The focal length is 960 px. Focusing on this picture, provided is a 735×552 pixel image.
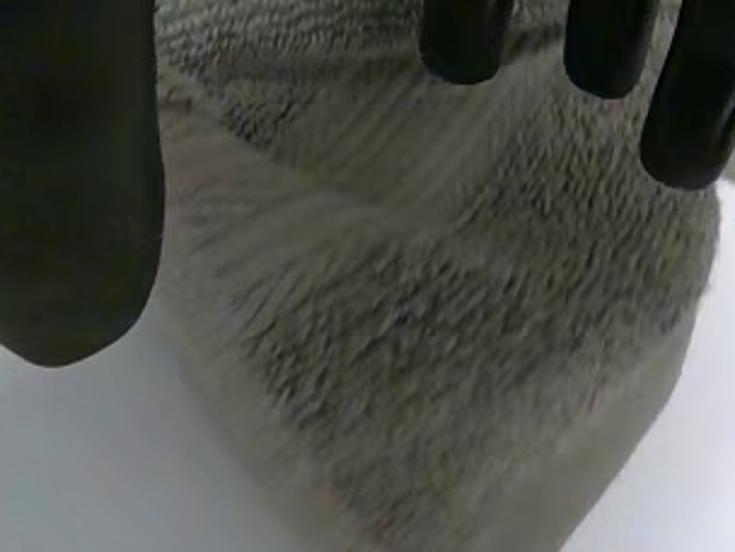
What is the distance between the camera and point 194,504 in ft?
0.504

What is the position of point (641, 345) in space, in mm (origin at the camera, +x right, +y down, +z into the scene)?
(61, 15, 208)

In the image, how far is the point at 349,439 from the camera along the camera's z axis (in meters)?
0.171

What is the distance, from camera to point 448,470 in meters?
0.175

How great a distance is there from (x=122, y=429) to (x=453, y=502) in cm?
5.9

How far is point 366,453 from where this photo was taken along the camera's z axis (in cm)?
17.1

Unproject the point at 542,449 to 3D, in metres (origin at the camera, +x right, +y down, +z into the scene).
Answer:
(0.035, 0.034, 0.185)

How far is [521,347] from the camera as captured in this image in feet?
0.636

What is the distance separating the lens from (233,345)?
0.170 meters

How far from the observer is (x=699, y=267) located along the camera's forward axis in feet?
0.749

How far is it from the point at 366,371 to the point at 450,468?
0.024 m

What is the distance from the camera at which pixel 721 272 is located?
23.8 cm

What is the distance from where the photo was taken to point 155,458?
0.509ft

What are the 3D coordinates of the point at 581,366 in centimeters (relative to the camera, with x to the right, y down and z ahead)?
(4.5, 1.9, 19.8)
